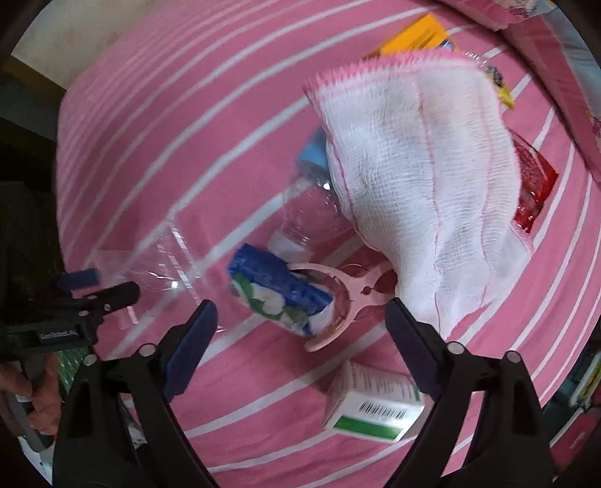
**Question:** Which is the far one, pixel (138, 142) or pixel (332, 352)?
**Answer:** pixel (138, 142)

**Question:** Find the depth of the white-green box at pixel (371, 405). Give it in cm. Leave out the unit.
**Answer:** 11.2

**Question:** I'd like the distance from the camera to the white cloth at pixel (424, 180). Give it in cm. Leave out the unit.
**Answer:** 9.4

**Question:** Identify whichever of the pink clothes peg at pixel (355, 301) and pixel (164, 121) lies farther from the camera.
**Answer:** pixel (164, 121)

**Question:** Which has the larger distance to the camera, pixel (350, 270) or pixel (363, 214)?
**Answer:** pixel (350, 270)

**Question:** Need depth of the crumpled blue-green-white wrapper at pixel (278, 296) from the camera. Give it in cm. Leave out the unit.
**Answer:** 13.0

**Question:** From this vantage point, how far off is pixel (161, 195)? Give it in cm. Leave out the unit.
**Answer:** 19.8

